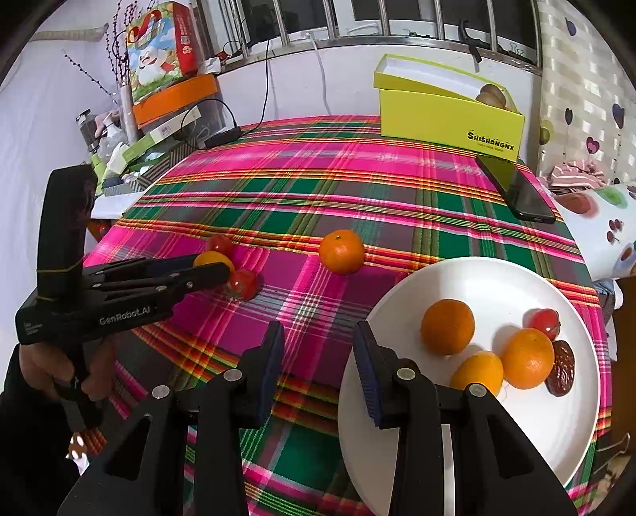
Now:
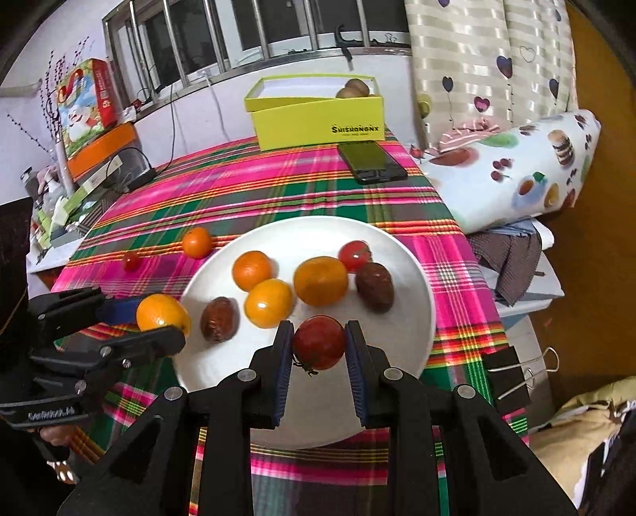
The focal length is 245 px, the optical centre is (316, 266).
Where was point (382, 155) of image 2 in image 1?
[527, 185]
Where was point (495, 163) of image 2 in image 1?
[610, 222]
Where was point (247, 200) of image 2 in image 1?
[389, 199]
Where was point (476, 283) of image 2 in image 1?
[606, 366]
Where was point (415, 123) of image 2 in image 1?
[529, 145]
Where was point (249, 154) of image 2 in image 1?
[368, 135]
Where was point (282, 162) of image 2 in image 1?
[417, 158]
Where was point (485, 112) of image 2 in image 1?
[593, 155]
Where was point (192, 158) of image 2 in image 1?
[288, 125]
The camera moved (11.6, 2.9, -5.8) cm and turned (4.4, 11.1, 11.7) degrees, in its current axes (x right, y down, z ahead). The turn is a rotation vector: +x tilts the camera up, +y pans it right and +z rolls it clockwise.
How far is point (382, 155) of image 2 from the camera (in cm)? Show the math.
Same point in image 1: (527, 185)
Lens distortion: too large to triangulate
Depth by eye ≈ 35.7 cm
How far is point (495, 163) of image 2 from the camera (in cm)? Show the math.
Same point in image 1: (610, 222)
Lens distortion: too large to triangulate
Depth by eye ≈ 31.9 cm
